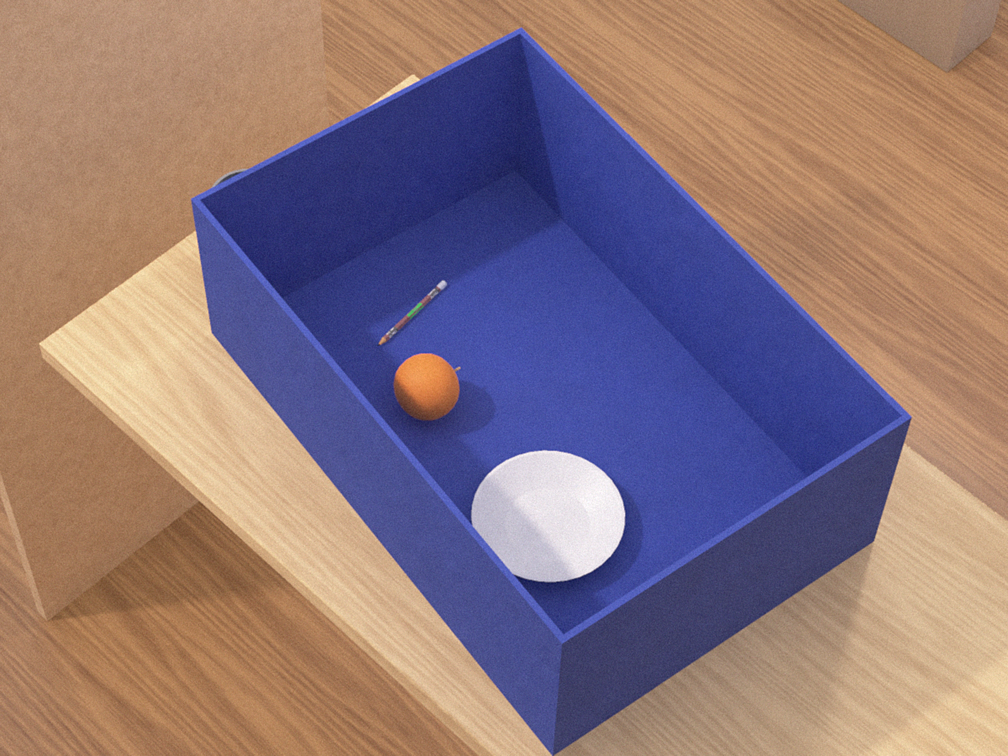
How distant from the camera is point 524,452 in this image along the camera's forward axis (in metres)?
2.218

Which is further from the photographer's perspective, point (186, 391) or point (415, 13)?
point (415, 13)

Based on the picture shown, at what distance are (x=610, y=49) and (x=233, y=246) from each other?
1.683m

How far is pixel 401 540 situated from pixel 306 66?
31.38 inches

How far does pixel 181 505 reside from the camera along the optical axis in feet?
10.162

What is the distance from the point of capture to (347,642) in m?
3.003

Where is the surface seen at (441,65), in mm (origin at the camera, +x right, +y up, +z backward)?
(-104, 521, -3629)

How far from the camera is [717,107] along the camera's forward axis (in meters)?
3.585

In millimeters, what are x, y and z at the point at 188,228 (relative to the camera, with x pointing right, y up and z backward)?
(-389, 185, -2686)

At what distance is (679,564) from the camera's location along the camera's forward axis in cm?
189.4

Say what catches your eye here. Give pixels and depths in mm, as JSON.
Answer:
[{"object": "pencil", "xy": [412, 312], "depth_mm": 2309}]

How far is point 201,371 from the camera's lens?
2.273 m

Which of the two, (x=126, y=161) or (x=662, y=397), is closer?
(x=662, y=397)

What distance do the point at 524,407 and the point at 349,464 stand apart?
0.225 m

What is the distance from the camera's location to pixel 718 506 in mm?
2185

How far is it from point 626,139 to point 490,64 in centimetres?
18.4

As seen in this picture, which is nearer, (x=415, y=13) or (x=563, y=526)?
(x=563, y=526)

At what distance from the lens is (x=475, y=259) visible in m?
2.361
